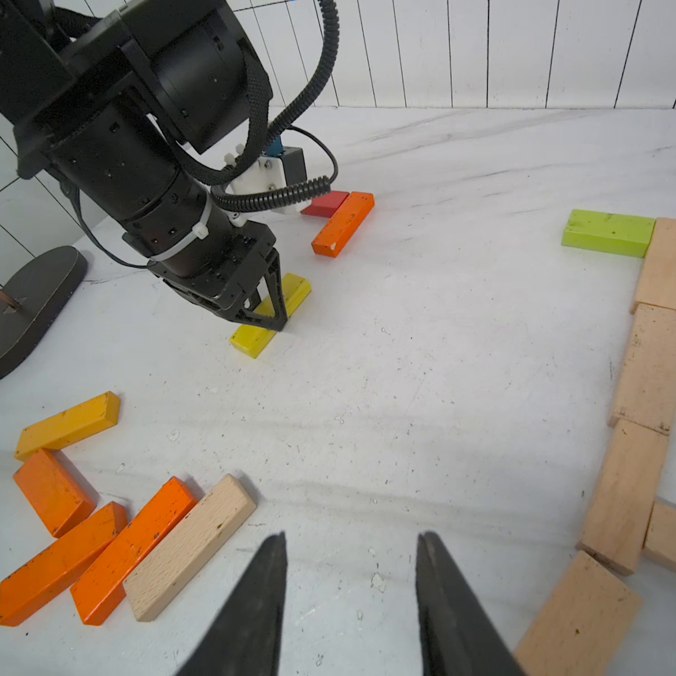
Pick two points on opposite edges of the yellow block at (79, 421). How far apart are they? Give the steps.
Physical span: about 9.7 cm
Edges: (16, 450), (119, 404)
Span in the image = sqrt((119 - 16)^2 + (450 - 404)^2) = 113 px
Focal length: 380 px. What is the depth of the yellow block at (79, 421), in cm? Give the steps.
Depth = focal length * physical span / span in the image = 380 * 9.7 / 113 = 32.6 cm
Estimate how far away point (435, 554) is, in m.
0.08
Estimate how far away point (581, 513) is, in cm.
21.4
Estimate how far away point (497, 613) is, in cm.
19.8
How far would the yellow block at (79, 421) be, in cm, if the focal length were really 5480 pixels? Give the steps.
Depth = focal length * physical span / span in the image = 5480 * 9.7 / 113 = 470.4 cm
